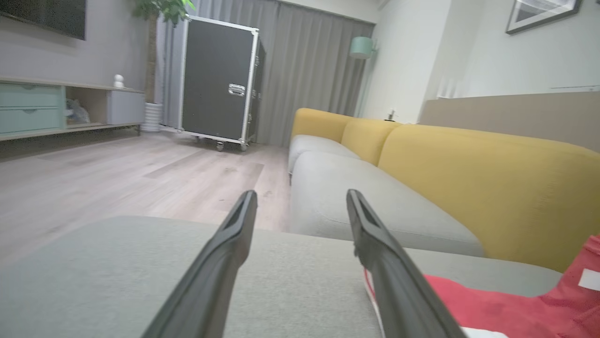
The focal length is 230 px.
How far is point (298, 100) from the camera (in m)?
3.570
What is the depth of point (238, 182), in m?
1.749
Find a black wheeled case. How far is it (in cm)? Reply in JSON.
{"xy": [218, 80], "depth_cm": 237.5}
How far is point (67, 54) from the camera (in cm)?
185.1
